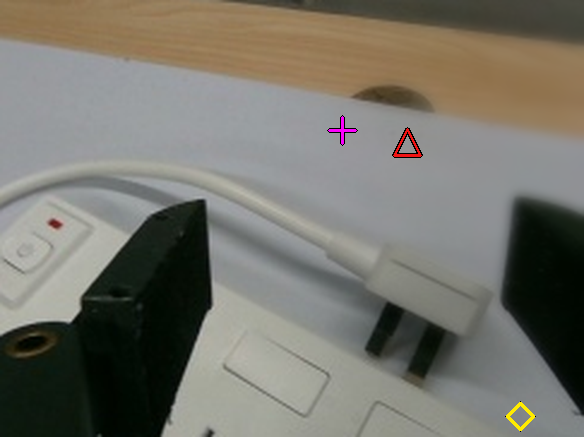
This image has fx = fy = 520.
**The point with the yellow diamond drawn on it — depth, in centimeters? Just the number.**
16.1

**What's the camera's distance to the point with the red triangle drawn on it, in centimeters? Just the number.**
23.6

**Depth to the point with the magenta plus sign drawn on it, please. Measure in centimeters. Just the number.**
24.6

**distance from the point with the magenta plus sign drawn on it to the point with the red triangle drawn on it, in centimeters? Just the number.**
3.1

